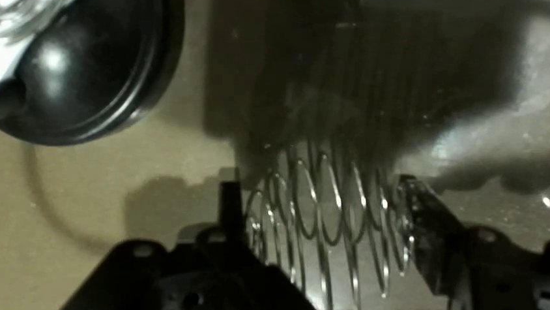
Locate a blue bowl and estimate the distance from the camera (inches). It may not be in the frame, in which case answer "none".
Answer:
none
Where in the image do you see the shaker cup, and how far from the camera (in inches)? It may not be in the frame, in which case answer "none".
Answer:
none
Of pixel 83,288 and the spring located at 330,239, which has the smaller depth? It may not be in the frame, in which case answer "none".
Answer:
pixel 83,288
